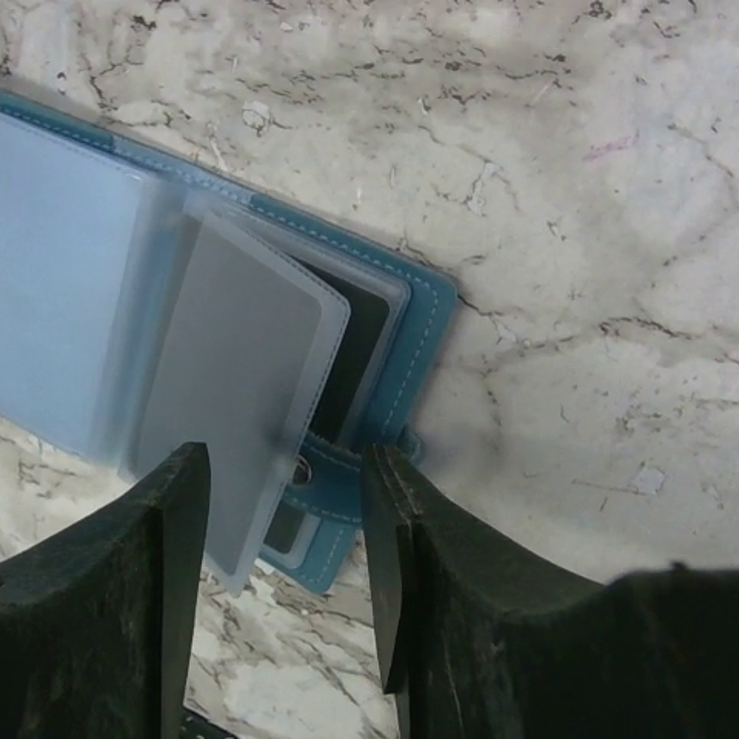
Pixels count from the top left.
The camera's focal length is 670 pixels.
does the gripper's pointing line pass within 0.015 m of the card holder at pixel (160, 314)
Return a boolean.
False

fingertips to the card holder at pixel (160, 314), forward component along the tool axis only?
About 0.047 m

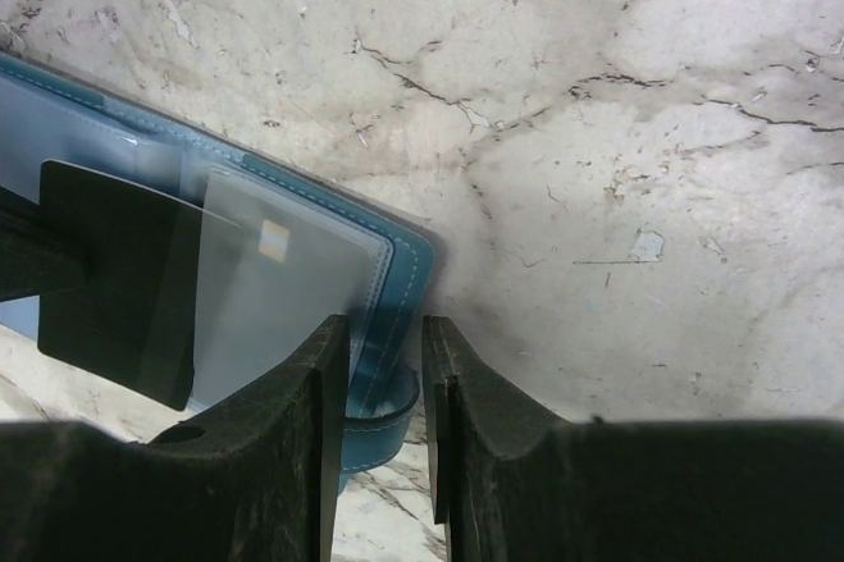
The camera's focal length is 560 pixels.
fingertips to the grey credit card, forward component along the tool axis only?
About 0.014 m

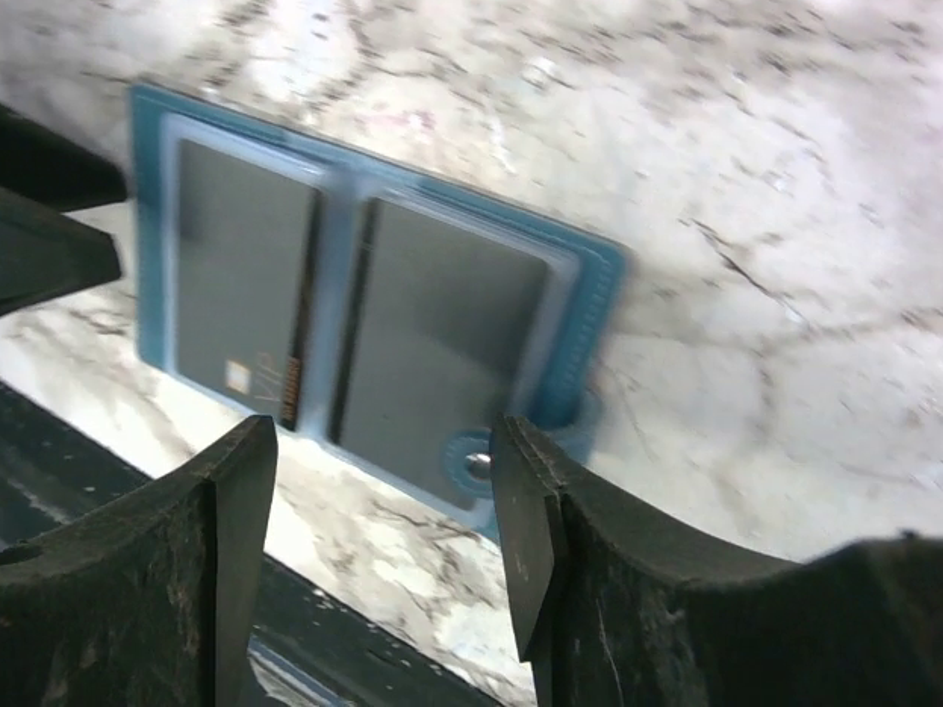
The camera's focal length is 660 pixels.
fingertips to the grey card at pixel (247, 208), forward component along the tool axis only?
About 0.081 m

